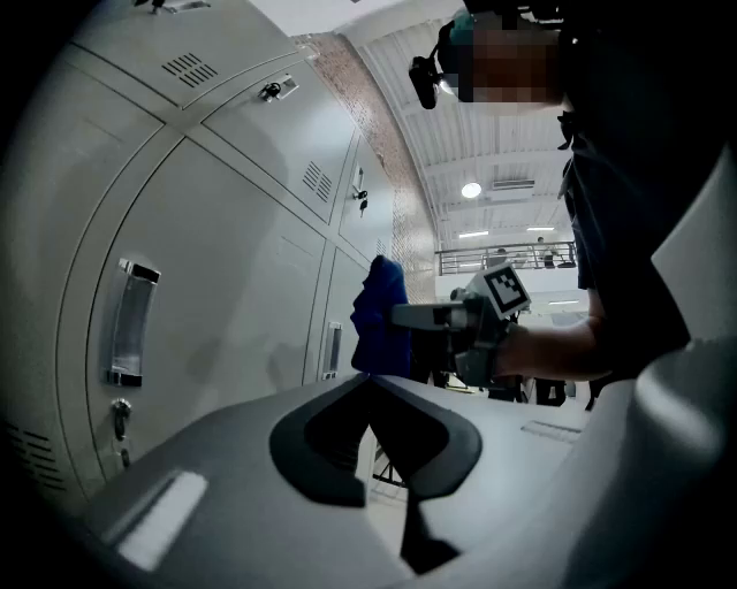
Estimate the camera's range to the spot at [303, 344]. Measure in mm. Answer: about 249 mm
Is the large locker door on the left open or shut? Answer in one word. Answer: Shut
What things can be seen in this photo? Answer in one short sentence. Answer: There are grey lockers with keys, a blue cloth, a gripper with a square black-and-white marker, a person in dark clothes, ceiling lights and a railing.
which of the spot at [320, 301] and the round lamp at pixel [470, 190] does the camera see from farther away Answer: the round lamp at pixel [470, 190]
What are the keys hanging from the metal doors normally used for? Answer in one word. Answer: Unlocking
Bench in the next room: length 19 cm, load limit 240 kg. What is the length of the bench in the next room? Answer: 19 cm
